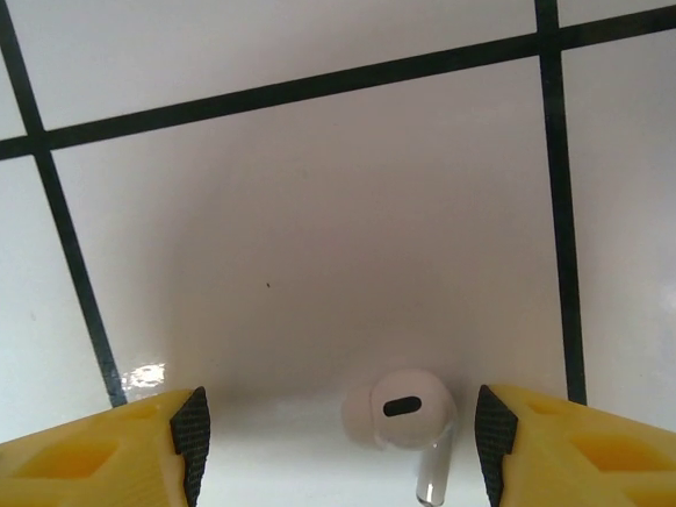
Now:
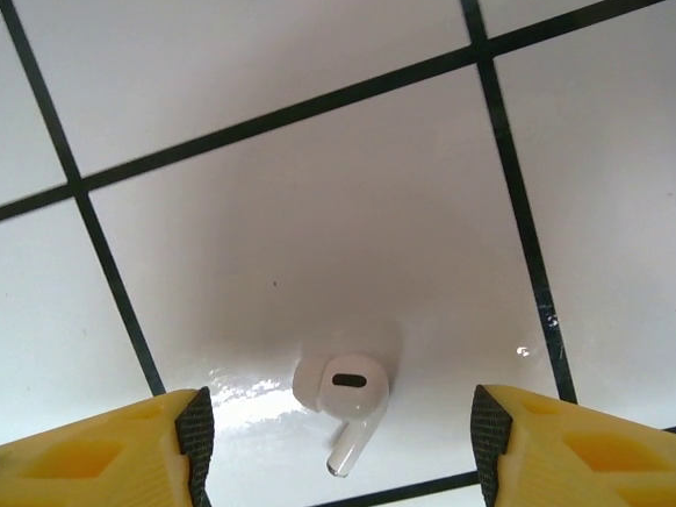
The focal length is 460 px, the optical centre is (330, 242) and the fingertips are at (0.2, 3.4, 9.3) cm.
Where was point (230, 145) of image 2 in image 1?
[233, 115]
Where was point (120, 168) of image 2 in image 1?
[94, 125]
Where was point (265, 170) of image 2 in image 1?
[272, 149]
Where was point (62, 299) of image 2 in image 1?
[8, 275]
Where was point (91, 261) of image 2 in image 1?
[48, 233]
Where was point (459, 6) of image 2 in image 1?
out of view
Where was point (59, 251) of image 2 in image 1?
[10, 218]
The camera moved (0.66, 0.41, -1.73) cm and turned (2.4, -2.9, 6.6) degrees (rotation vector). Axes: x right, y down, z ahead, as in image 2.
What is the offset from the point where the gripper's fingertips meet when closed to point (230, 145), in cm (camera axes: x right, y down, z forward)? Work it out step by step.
In image 1: (233, 115)
Lens distortion: small
With the camera's turn undone = (233, 115) rotated by (-2.4, 2.9, -6.6) degrees = (245, 147)
Parallax in x = 245 - 230 = 15 px
Pixels from centre = 245 - 330 = -85 px
Depth = (focal length × move right - pixels from centre × move ahead) / parallax = (460 × 0.66 - (-85) × (-1.73)) / 15 = (303.6 - 147.05) / 15 = 156.55 / 15 = 10.4 cm
Right of the camera = (x - centre x) × depth / focal length = (230 - 330) × 10.4 / 460 = -2.3 cm
Down from the camera = (y - centre y) × depth / focal length = (145 - 242) × 10.4 / 460 = -2.2 cm
From the fingertips = (right, down, depth) - fingertips = (-2.3, -2.2, 10.4) - (0.2, 3.4, 9.3) = (-2.5, -5.6, 1.1) cm
Between the fingers? no
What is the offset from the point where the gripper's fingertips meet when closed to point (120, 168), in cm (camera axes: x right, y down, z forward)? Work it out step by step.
In image 1: (94, 125)
Lens distortion: small
With the camera's turn undone = (94, 125) rotated by (-2.4, 2.9, -6.6) degrees = (114, 173)
Parallax in x = 114 - 120 = -6 px, too small to triangulate
Estimated depth ≈ 11.0 cm
Right of the camera = (x - centre x) × depth / focal length = (120 - 330) × 11.0 / 460 = -5.0 cm
Down from the camera = (y - centre y) × depth / focal length = (168 - 242) × 11.0 / 460 = -1.8 cm
From the fingertips = (right, down, depth) - fingertips = (-5.0, -1.8, 11.0) - (0.2, 3.4, 9.3) = (-5.2, -5.2, 1.7) cm
Between the fingers? no
